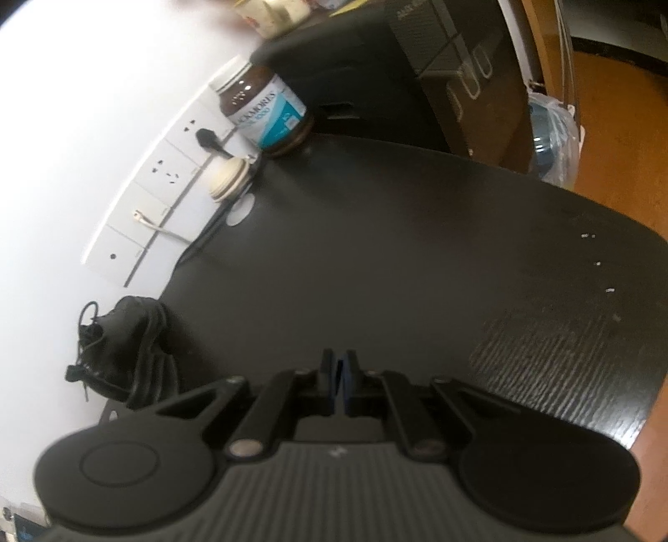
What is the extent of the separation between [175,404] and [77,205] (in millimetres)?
496

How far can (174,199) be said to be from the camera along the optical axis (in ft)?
1.49

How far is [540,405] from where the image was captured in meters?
0.14

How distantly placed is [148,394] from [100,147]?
14.84 inches

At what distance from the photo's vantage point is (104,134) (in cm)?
33.8

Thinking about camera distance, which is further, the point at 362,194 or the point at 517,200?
the point at 362,194

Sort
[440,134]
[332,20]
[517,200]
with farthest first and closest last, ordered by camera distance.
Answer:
1. [440,134]
2. [332,20]
3. [517,200]

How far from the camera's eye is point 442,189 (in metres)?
0.25

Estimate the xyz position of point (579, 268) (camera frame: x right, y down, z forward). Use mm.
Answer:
(163, -10, 160)

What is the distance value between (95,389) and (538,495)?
40.2 cm

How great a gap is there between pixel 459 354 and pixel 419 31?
303 mm

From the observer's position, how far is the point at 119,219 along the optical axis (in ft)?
1.35

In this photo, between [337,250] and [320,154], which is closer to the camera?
[337,250]

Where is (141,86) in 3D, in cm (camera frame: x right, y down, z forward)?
(-30.6, -31.0, 33.8)

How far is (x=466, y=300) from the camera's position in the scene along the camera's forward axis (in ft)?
0.66

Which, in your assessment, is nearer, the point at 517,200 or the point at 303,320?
the point at 517,200

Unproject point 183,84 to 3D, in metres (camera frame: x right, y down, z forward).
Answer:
(-0.247, -0.322, 0.377)

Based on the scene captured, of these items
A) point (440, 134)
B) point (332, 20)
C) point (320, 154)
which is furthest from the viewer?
point (320, 154)

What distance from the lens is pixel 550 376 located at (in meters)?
0.15

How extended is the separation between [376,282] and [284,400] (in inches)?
7.20

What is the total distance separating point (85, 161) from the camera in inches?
13.25

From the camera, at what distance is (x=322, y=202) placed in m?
0.34

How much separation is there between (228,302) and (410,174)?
0.25 m
